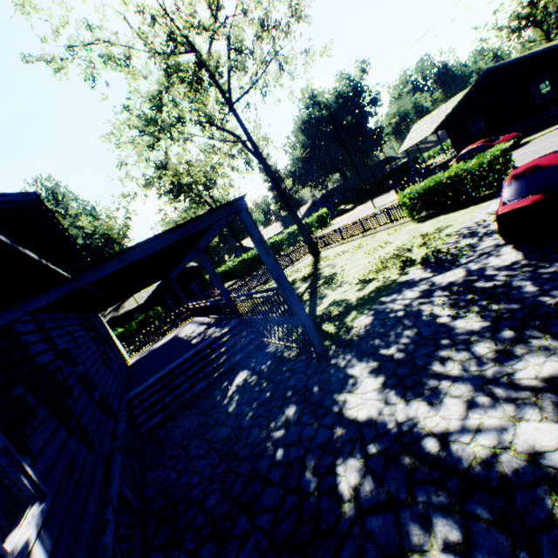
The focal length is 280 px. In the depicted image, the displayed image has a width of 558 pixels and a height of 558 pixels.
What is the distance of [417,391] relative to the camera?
4.49 m

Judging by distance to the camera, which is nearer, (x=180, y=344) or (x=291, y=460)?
(x=291, y=460)

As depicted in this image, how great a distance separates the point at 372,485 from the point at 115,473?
14.2ft

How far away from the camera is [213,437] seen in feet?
21.0

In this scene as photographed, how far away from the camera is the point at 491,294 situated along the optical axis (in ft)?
18.9

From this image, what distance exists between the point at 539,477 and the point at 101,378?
974cm

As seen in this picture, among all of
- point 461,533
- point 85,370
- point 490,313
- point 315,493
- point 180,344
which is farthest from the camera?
point 180,344

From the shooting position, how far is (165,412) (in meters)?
8.48

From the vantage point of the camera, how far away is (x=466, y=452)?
129 inches

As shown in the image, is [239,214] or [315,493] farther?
[239,214]

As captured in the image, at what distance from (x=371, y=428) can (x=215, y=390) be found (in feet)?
19.1

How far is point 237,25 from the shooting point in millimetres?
16969

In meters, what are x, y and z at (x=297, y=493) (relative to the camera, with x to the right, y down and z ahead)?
(0.26, 3.03, 3.94)

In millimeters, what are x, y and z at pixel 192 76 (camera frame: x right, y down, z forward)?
(-5641, -13180, 18141)

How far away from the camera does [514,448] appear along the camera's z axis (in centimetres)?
304

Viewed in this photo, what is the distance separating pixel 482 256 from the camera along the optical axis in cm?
762

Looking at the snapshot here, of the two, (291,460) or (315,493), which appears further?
(291,460)

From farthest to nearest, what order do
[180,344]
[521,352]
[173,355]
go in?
1. [180,344]
2. [173,355]
3. [521,352]

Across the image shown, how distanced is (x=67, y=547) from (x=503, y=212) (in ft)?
30.7

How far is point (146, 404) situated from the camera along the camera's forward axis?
8789 millimetres

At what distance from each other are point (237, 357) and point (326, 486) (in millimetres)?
6255

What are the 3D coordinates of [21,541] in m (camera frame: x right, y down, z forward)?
(-2.32, 2.37, 2.51)

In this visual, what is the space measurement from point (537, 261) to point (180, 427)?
31.5ft
